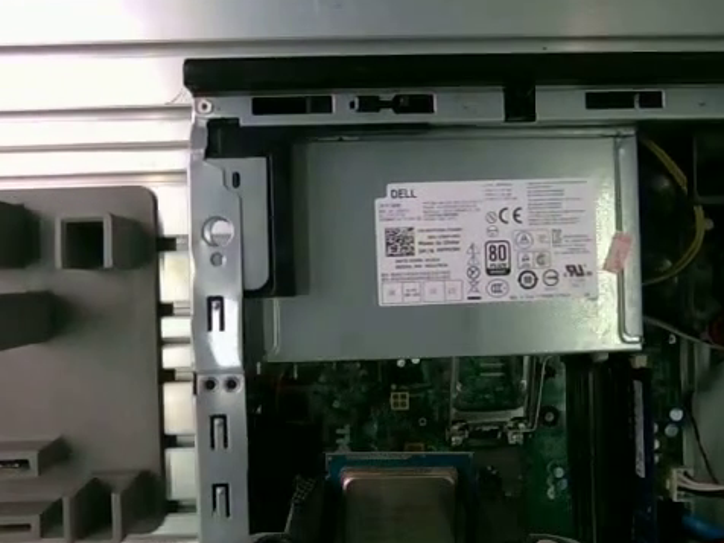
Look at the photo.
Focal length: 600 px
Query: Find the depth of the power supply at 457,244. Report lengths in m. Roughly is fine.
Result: Roughly 0.21 m.
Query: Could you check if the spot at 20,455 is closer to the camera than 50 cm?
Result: yes
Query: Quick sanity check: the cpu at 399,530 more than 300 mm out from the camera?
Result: no
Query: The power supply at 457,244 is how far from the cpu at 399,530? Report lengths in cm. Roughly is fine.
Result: Approximately 10 cm.
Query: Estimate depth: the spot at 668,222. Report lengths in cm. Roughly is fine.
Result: 37 cm from the camera.
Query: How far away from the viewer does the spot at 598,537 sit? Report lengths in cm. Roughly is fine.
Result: 35 cm.
